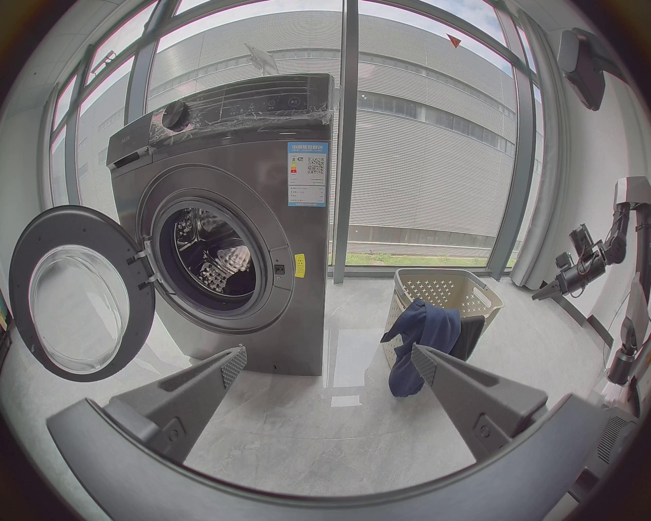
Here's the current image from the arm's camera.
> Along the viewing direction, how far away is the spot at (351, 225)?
45.7 in
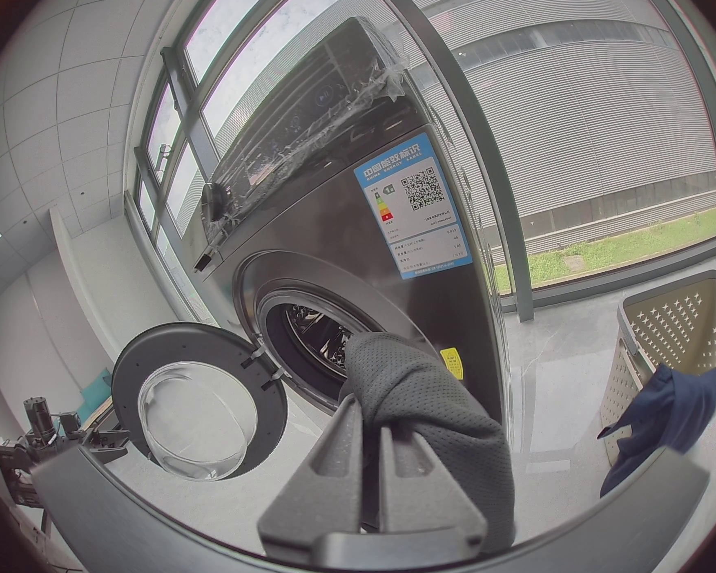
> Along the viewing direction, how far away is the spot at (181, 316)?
120.6 in
